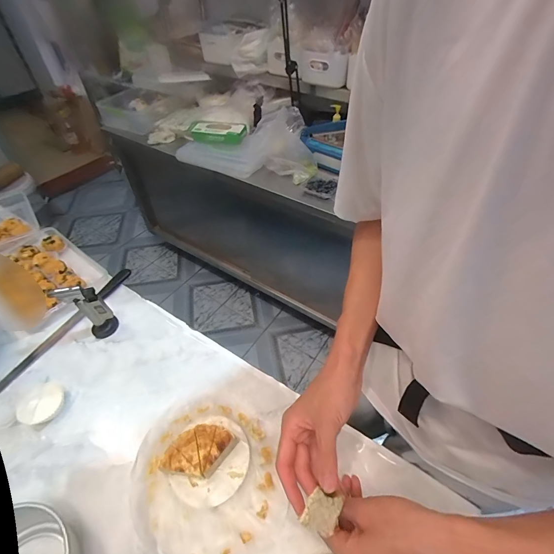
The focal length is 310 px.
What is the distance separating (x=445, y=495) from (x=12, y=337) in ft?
2.919

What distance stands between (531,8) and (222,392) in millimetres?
626

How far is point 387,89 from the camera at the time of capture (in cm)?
24.9

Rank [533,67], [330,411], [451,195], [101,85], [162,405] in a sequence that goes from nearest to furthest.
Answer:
[533,67] < [451,195] < [330,411] < [162,405] < [101,85]

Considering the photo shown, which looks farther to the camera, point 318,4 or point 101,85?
point 101,85

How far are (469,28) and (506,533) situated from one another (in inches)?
15.38

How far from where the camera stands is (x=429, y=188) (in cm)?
23.9

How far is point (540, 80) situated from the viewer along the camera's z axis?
6.17 inches

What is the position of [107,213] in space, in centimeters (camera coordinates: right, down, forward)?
(-116.8, -43.9, 212.8)

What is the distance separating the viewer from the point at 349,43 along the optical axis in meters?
1.139

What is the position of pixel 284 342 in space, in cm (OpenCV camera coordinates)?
(3.9, 33.4, 157.3)

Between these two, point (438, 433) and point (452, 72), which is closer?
point (452, 72)

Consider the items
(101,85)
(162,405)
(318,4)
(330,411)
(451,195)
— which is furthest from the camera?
(101,85)

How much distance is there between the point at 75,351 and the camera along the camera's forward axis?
660 millimetres

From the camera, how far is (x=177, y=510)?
0.478 m

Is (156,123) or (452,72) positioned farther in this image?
(156,123)

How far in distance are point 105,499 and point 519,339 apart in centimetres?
59.9

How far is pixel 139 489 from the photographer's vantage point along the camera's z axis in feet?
1.611

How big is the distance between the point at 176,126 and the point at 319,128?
651 millimetres

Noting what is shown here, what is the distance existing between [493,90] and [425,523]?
361mm

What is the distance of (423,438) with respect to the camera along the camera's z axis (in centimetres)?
40.3

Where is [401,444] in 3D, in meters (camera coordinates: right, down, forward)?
(0.235, 0.318, 0.583)

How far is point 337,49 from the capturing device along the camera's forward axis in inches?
44.50
